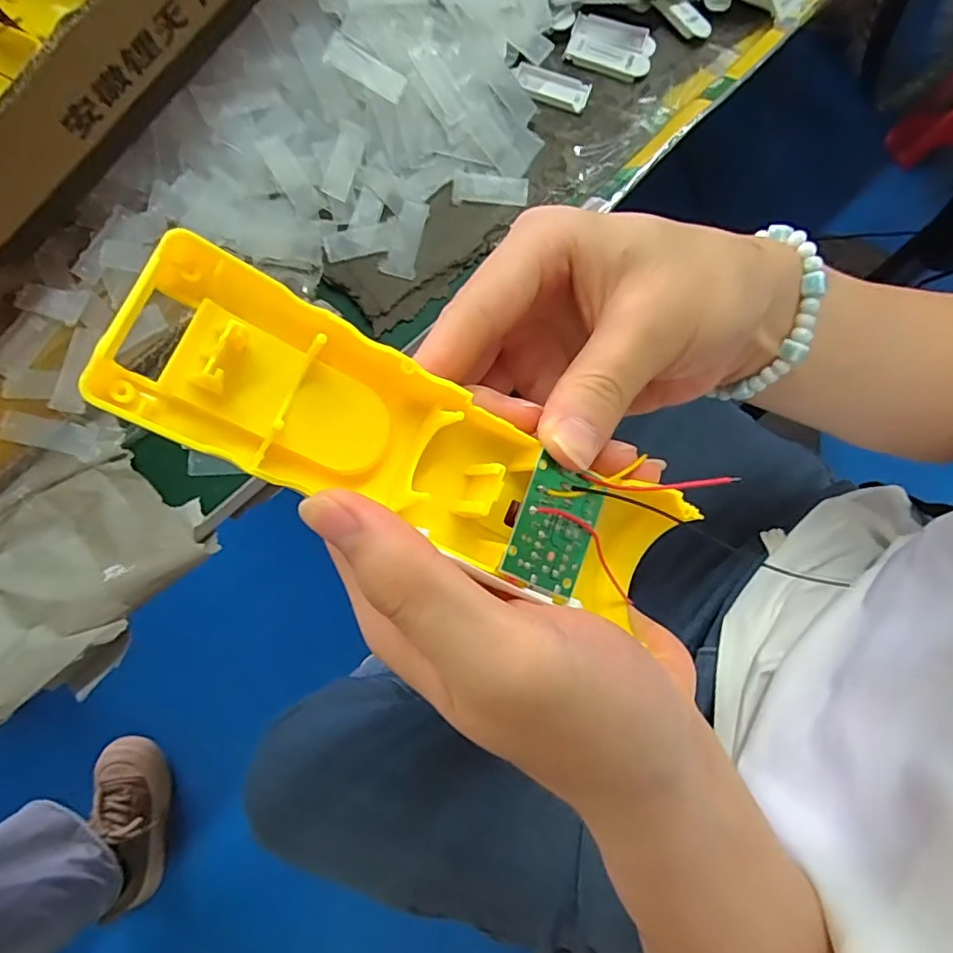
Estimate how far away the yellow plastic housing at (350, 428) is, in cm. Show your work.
Edge pixels: (121, 305), (631, 578)
Actual size ≈ 15.4 cm
Size in pixels = sqrt((631 - 121)^2 + (578 - 305)^2) = 578 px
Focal length ≈ 570 px
Depth = focal length * actual size / size in pixels = 570 * 15.4 / 578 = 15.2 cm
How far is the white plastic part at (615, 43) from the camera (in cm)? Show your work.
Edge pixels: (569, 38), (651, 63)
Actual size ≈ 5.8 cm
Size in pixels = sqrt((651 - 569)^2 + (63 - 38)^2) = 86 px
Depth = focal length * actual size / size in pixels = 570 * 5.8 / 86 = 38.4 cm
